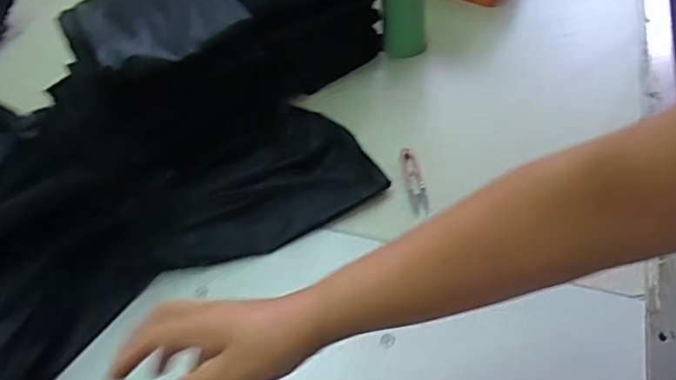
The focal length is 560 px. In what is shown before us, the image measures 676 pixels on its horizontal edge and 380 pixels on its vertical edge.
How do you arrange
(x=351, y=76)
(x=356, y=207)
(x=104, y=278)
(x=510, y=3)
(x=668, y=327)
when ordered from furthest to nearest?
1. (x=510, y=3)
2. (x=351, y=76)
3. (x=356, y=207)
4. (x=104, y=278)
5. (x=668, y=327)

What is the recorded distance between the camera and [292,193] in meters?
0.70

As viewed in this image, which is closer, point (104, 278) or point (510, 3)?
point (104, 278)

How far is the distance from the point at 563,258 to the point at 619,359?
243 millimetres

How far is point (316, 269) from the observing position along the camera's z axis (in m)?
0.66

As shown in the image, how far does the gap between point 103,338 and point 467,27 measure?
0.75 m

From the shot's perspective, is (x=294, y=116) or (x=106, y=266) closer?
(x=106, y=266)

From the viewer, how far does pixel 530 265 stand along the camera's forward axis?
0.39m

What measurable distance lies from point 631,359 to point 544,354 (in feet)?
0.27

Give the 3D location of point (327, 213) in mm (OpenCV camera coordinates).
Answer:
(-12, 28, 690)

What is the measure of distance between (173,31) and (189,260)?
283 mm

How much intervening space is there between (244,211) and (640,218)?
0.46 m

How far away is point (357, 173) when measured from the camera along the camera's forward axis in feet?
2.34

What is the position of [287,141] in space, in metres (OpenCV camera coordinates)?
(-0.066, -0.065, 0.735)

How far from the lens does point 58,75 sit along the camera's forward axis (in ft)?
2.85

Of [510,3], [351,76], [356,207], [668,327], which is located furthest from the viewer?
[510,3]

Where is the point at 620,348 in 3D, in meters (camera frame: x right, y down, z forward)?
(0.284, 0.159, 0.561)

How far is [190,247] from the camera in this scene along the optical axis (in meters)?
0.67

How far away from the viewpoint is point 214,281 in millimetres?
653

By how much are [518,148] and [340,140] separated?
521 mm

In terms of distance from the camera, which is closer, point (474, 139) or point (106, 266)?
point (106, 266)

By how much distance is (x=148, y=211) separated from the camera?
673mm

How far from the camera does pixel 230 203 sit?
697 mm
